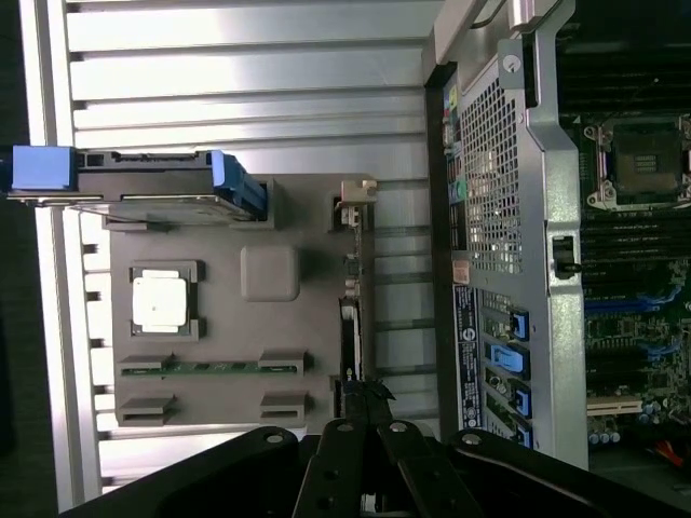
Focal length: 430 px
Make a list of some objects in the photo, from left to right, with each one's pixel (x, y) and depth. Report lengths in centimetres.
metal computer case: [518, 167]; 21.9 cm
computer motherboard: [635, 178]; 34.6 cm

